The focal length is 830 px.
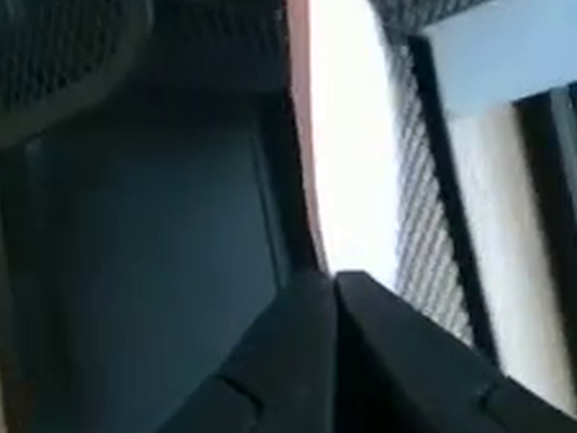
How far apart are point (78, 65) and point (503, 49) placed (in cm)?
20.3

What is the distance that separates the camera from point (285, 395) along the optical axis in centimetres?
7.1

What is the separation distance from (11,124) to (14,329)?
0.038 m

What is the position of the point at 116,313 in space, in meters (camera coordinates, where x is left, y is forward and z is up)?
(0.037, 0.175, -0.020)

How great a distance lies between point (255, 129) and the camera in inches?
9.12

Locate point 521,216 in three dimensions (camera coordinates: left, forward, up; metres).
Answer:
(-0.105, 0.382, 0.001)

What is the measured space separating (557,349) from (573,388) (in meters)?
0.020

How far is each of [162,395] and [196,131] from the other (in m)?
0.067

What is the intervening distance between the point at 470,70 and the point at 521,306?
0.362ft

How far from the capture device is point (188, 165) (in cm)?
20.5

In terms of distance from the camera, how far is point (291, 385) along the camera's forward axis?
2.87 inches

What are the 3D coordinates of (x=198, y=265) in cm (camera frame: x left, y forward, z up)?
(2.2, 20.0, -1.2)

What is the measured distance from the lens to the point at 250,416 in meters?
0.068

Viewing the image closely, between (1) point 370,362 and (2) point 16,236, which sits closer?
(1) point 370,362

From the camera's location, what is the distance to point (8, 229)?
0.156 metres

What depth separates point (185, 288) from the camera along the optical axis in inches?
7.68

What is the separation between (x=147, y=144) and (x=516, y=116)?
0.256 meters

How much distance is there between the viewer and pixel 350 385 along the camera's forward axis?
90mm

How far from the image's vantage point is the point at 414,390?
0.073 metres
